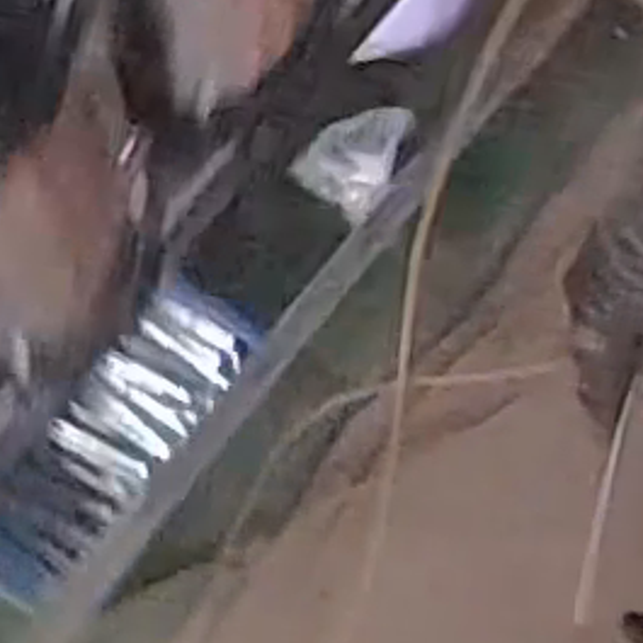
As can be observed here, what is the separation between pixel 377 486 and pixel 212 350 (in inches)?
8.77

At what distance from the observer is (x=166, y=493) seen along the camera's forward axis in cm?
134.6

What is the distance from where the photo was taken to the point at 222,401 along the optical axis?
4.537ft

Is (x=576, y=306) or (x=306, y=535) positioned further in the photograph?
(x=306, y=535)

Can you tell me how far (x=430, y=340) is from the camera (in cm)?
144.4

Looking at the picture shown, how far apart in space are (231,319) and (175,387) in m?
0.094

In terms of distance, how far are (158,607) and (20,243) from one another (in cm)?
79.4

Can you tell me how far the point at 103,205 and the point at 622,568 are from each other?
906 mm

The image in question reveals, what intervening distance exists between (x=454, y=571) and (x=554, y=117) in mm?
476

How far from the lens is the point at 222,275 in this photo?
4.681 feet

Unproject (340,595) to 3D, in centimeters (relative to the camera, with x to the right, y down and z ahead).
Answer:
(2.0, 27.9, 135.9)

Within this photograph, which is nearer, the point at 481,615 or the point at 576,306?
the point at 576,306

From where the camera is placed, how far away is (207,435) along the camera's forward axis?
1374 mm

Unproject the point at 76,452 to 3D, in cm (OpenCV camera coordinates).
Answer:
(-24.4, 13.0, 133.7)

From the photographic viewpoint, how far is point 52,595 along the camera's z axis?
1.284 meters

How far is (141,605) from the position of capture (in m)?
1.310

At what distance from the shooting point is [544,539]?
1.396 metres

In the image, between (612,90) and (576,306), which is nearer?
(576,306)

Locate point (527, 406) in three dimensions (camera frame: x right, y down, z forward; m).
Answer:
(0.219, 0.091, 1.436)

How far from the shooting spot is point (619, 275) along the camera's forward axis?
64.6 centimetres

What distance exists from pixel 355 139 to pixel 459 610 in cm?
53.2
